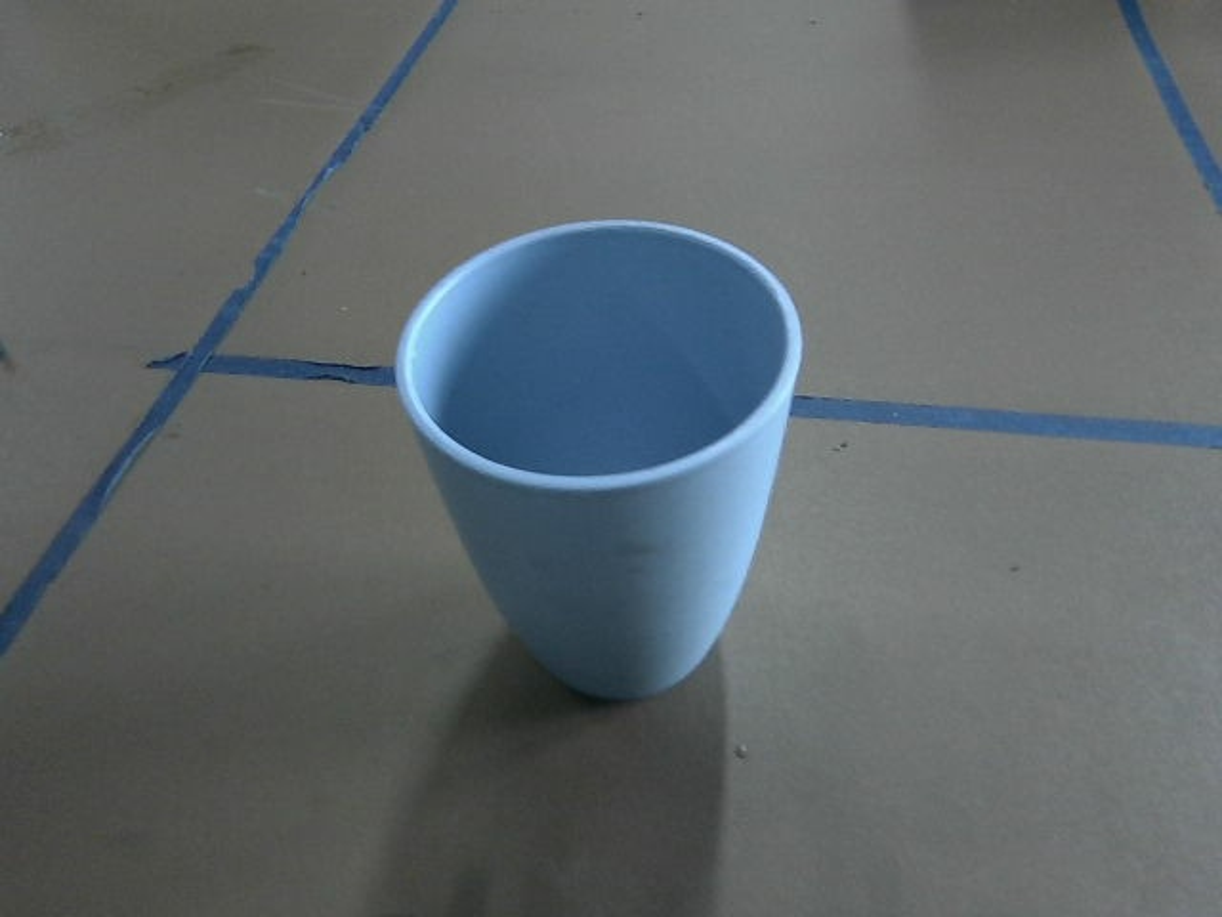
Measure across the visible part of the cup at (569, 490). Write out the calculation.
Actual span ≈ 10.6 cm
Opposite edges: (534, 655), (627, 220)
Span in pixels = sqrt((627 - 534)^2 + (655 - 220)^2) = 445 px
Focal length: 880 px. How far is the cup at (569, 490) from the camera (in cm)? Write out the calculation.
Depth = focal length * actual span / span in pixels = 880 * 10.6 / 445 = 21.0 cm
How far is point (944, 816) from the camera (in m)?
0.212
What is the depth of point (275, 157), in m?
0.439
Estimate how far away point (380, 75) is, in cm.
49.4
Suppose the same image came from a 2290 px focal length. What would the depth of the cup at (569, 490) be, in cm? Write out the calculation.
Depth = focal length * actual span / span in pixels = 2290 * 10.6 / 445 = 54.5 cm
